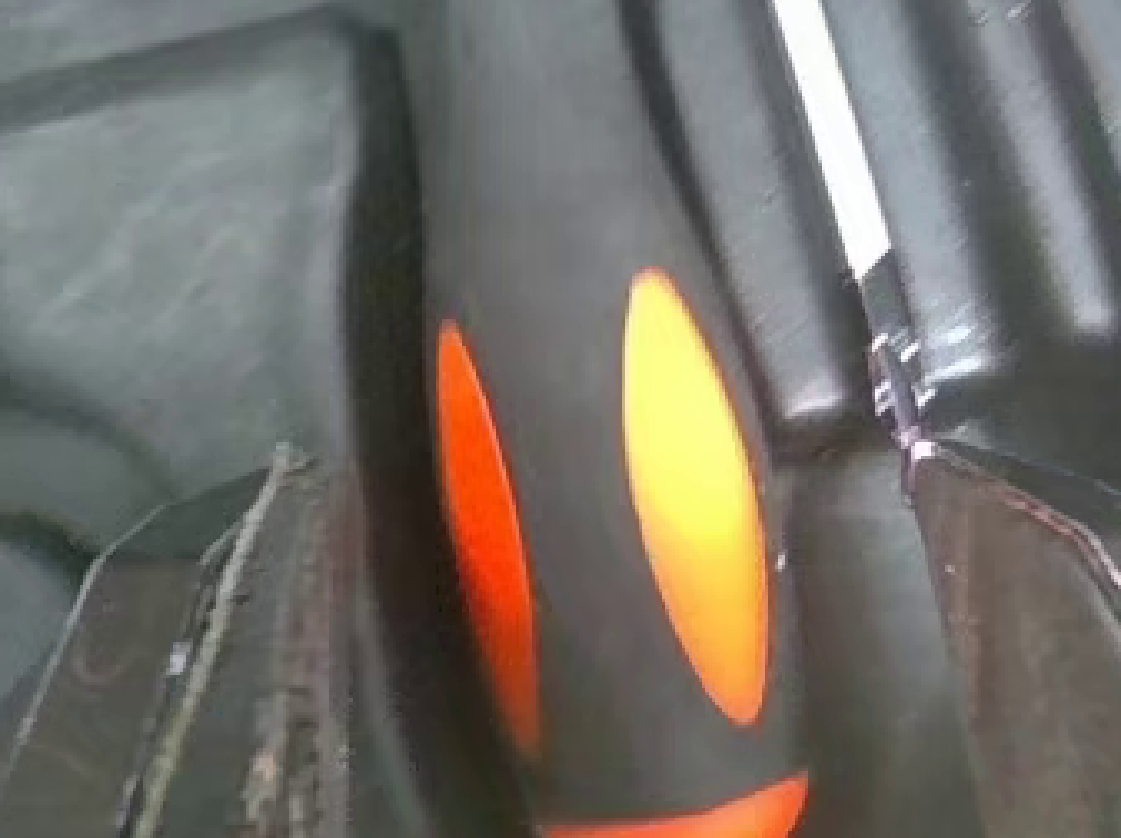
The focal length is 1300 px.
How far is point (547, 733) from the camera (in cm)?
9.7
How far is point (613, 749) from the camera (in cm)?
9.5
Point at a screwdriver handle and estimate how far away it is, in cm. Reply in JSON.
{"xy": [590, 513], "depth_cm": 9.6}
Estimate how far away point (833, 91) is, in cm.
11.2
